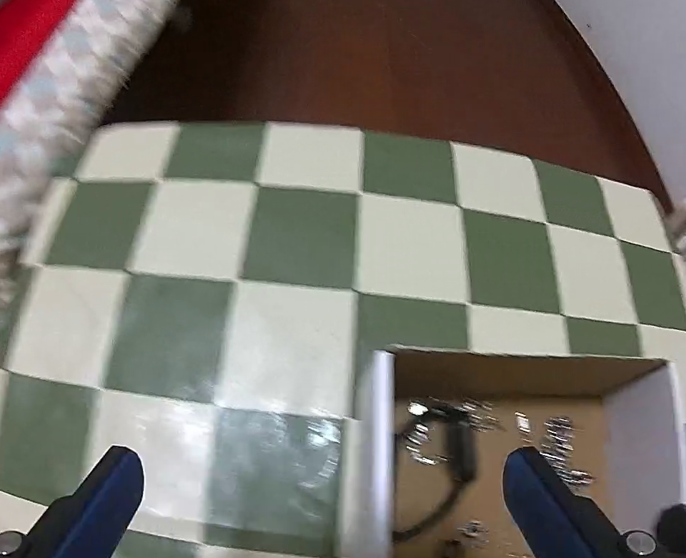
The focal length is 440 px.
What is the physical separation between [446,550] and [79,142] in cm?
46.2

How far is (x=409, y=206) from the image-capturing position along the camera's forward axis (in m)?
0.310

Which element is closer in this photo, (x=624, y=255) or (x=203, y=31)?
(x=624, y=255)

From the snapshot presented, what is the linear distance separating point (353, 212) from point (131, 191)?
0.540ft

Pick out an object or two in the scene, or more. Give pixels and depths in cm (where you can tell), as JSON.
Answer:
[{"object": "open cardboard box", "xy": [631, 380], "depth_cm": 22.7}, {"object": "black cord bracelet", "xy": [456, 464]}]

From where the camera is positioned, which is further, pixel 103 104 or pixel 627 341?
pixel 103 104

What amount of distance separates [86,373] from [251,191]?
16.7 cm

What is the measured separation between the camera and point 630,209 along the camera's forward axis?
34.7 cm

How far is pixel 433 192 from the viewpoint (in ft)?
1.048

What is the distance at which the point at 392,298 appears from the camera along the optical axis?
0.899ft

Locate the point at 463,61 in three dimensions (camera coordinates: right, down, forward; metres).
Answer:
(0.364, -0.659, 1.171)

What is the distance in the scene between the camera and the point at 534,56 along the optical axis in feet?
4.147

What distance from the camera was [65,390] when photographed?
22.3 centimetres

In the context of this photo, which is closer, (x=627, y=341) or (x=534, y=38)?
(x=627, y=341)

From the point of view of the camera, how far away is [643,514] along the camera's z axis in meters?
0.187

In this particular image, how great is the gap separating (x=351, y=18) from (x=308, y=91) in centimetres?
43.8

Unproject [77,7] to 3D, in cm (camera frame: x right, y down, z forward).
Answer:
(-32.6, -35.7, 40.2)

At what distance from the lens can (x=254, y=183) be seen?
0.307 m
